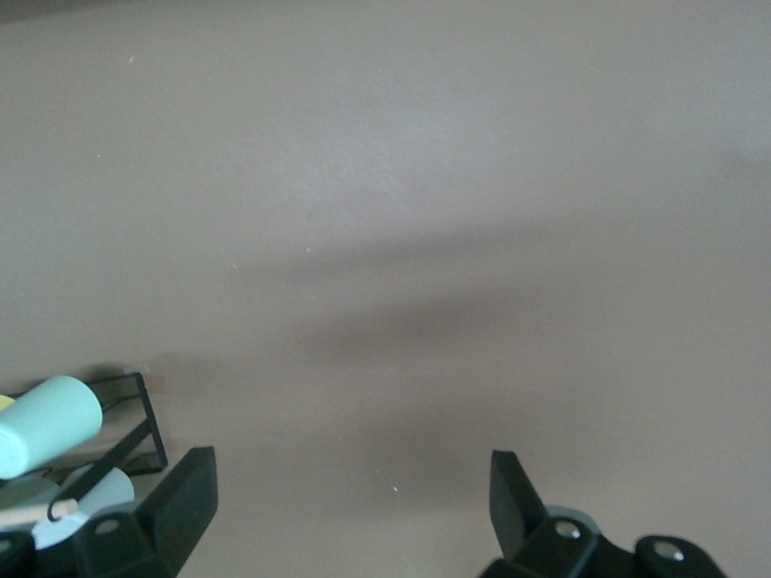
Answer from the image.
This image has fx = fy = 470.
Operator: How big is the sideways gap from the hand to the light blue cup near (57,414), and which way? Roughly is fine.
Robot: From here, 30 centimetres left.
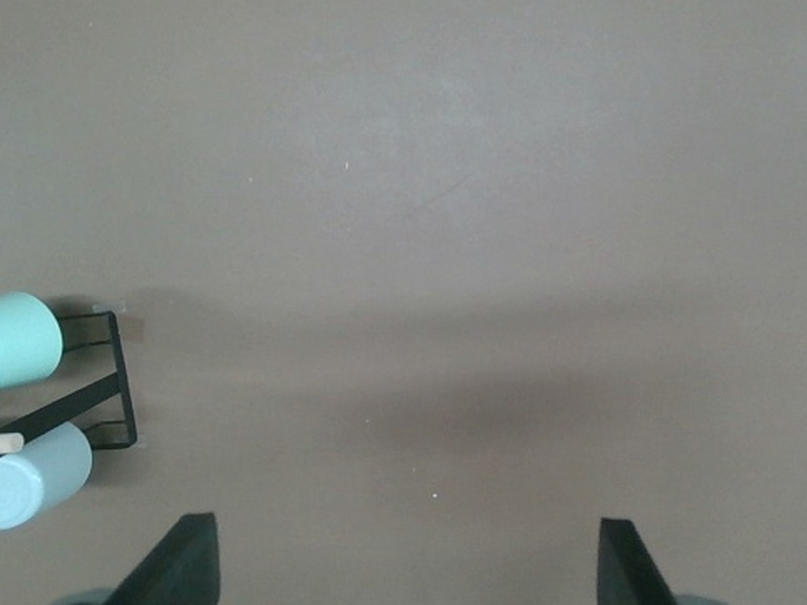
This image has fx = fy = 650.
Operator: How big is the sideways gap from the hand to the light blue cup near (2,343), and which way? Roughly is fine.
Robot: From here, 32 centimetres left.
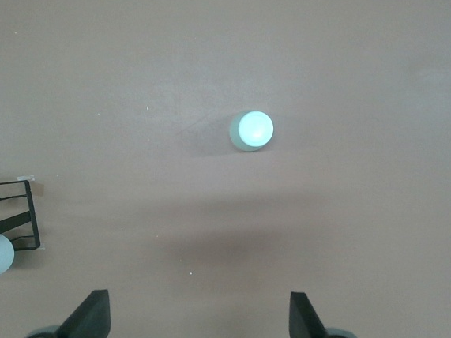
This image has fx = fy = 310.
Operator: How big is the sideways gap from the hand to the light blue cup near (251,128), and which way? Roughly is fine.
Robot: From here, 6 centimetres right.
